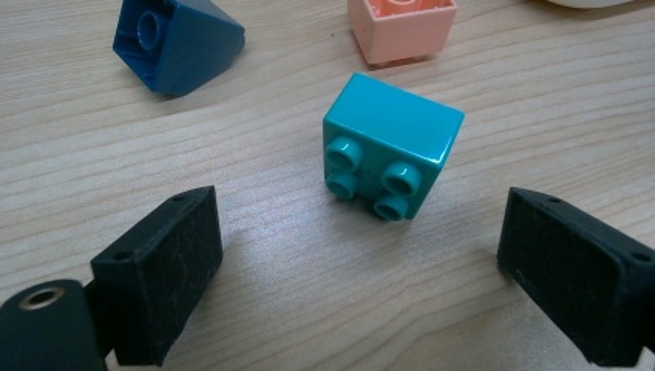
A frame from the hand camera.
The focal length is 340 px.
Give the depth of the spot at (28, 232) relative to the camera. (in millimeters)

105

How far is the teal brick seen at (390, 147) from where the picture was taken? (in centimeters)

8

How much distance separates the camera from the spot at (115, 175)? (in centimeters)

11

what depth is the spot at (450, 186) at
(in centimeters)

11

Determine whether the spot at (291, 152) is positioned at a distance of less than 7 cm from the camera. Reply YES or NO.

NO.

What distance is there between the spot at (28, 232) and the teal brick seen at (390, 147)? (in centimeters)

11

